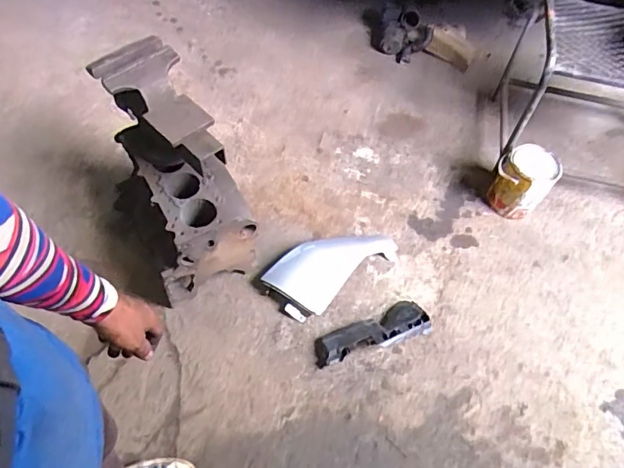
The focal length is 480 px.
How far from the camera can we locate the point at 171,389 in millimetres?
1328

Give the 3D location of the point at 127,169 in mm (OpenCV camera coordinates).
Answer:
(-643, -225, 1650)

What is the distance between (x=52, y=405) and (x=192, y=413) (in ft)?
3.31

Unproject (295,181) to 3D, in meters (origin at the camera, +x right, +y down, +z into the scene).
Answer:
(-0.063, -0.196, 1.794)

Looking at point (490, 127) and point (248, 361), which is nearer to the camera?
point (248, 361)

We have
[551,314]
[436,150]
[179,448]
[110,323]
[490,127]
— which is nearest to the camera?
[110,323]

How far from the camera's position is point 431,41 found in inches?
82.59

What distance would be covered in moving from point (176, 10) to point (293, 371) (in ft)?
6.66

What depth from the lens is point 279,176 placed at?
1.75 m

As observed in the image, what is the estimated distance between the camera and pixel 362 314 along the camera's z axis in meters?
1.47

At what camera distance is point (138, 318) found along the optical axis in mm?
601

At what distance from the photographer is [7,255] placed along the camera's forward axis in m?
0.41

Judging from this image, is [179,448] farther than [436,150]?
No

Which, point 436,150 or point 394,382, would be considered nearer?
point 394,382

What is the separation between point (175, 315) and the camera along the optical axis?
144.4 cm

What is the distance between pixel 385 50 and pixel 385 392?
1544 mm

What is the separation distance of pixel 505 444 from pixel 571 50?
1.19m

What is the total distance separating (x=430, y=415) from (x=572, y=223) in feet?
2.83

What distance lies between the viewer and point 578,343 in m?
1.47

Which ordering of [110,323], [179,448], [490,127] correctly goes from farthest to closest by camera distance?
[490,127]
[179,448]
[110,323]

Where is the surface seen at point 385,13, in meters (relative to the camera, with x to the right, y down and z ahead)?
(0.335, -1.013, 2.213)

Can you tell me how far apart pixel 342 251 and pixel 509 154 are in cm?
66.1

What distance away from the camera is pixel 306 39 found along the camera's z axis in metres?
2.33
